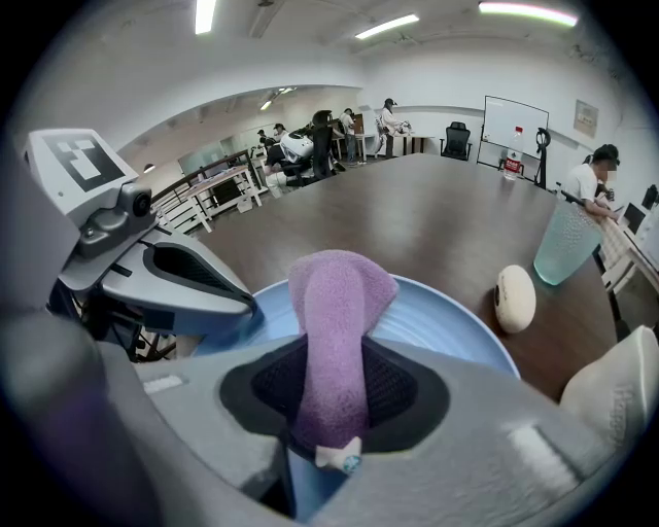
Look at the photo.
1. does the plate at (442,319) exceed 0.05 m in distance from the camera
yes
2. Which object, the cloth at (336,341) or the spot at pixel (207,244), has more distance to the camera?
the spot at pixel (207,244)
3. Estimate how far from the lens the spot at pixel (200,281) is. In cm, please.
about 10.9 cm
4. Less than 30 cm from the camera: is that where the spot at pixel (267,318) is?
yes
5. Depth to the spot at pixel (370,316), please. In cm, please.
about 10.4 cm
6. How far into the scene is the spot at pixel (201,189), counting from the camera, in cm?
about 174.9 cm
